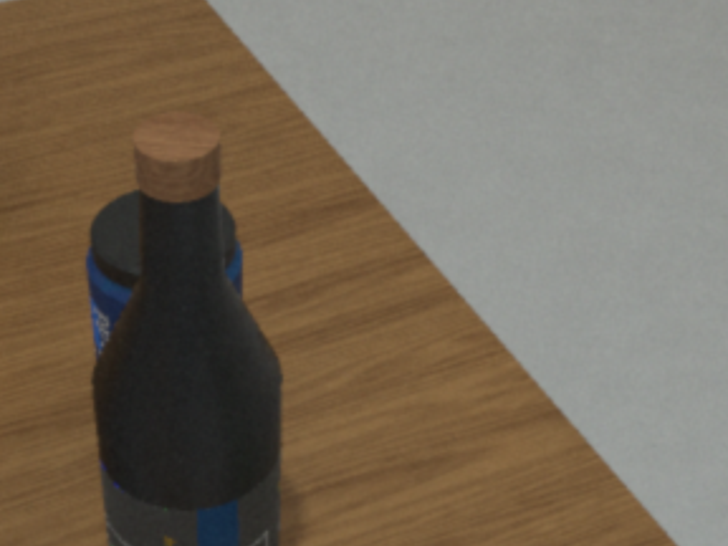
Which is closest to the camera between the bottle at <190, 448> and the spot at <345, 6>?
The bottle at <190, 448> is closest.
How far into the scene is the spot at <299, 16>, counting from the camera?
I'd say 2.70 metres.
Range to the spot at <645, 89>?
It's 2.54 metres away.
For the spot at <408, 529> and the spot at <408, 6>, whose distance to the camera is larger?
The spot at <408, 6> is the farther one.
